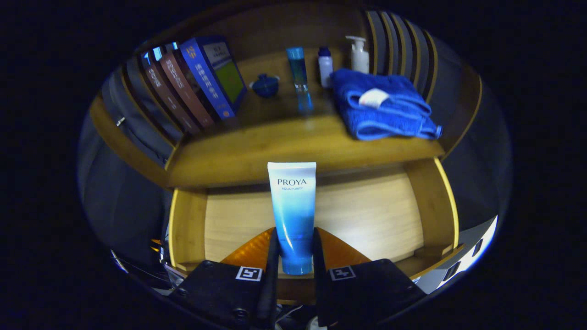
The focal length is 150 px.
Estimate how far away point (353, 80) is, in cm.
19.2
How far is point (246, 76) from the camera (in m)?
0.341
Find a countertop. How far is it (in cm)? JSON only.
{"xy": [257, 146], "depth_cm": 23.9}
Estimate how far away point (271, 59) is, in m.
0.298
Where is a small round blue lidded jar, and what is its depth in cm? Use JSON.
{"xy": [265, 85], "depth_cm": 27.5}
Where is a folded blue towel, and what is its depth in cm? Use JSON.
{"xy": [383, 107], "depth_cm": 17.1}
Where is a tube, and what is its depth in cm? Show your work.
Pixel: (293, 208)
Opposite edges: (274, 219), (314, 218)
Span in pixels = sqrt((314 - 274)^2 + (219 - 218)^2) = 40 px
Real span: about 3.4 cm
Distance = focal length * real span / span in pixels = 150 * 3.4 / 40 = 12.8 cm
